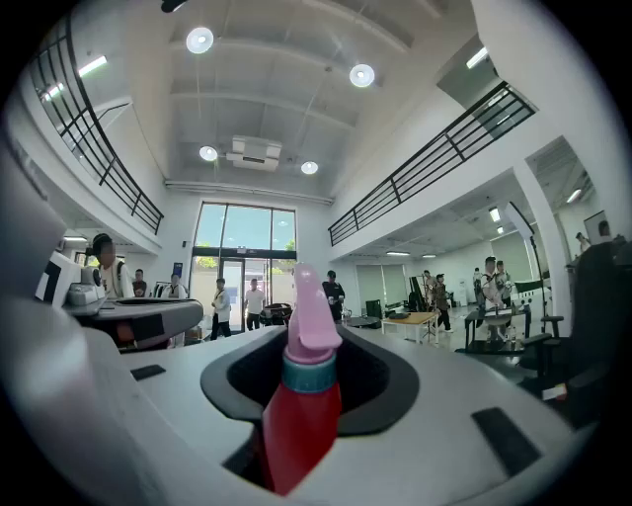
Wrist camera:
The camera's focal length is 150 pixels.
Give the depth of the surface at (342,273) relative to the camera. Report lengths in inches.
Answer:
It's 171.9 in away.
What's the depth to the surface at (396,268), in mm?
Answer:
About 5439 mm.
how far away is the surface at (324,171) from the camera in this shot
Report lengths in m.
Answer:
Looks like 4.404 m.
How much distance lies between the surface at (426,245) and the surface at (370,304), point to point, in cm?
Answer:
I'd say 237.0 cm.
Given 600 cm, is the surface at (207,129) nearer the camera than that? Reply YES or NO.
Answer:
YES.
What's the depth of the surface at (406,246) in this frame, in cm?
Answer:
Roughly 380.5 cm.
